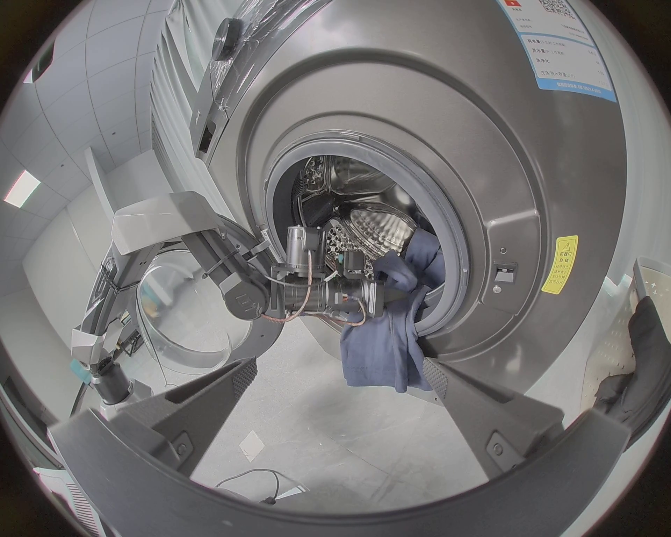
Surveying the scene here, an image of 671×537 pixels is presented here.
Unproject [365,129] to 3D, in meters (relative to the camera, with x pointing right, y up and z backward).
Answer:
(0.025, 0.118, -0.130)

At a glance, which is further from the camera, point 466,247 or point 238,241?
point 238,241

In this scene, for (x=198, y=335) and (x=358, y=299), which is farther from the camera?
(x=198, y=335)

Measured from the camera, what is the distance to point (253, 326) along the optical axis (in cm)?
41.6

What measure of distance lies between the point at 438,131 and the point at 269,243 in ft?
1.156

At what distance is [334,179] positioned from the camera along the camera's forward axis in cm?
52.9

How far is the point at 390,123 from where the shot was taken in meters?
0.115

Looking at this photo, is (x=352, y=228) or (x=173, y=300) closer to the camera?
(x=173, y=300)

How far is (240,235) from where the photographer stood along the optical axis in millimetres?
340

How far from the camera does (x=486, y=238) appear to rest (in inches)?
4.86

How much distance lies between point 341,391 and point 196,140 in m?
0.790

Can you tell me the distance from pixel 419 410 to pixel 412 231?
503 mm

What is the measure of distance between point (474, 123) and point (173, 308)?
0.582 meters

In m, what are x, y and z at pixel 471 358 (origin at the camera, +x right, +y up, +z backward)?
(0.191, -0.127, -0.202)

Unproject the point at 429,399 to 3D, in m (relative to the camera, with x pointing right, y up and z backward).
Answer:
(0.248, -0.348, -0.381)

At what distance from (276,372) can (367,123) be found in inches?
33.19

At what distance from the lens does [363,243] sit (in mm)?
581

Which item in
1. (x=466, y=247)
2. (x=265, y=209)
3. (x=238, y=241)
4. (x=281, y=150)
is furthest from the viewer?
(x=238, y=241)

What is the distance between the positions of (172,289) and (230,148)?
331mm

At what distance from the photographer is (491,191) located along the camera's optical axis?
0.326 feet

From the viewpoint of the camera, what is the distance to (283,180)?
0.239m

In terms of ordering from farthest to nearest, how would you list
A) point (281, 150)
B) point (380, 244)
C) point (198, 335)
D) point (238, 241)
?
point (380, 244), point (198, 335), point (238, 241), point (281, 150)

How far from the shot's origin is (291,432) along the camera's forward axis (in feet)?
1.487
